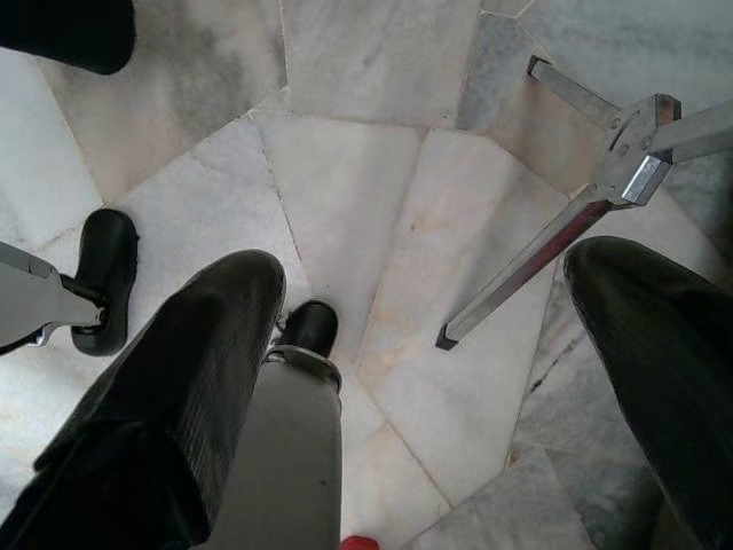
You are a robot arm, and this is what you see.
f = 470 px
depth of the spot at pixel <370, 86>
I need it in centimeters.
63.0 centimeters
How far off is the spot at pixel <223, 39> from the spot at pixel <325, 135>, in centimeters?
18.5 centimeters
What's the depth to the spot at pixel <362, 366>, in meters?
0.663 meters
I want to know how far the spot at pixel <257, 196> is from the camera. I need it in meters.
0.635 meters
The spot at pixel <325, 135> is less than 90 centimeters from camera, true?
yes
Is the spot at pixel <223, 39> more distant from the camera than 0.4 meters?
yes
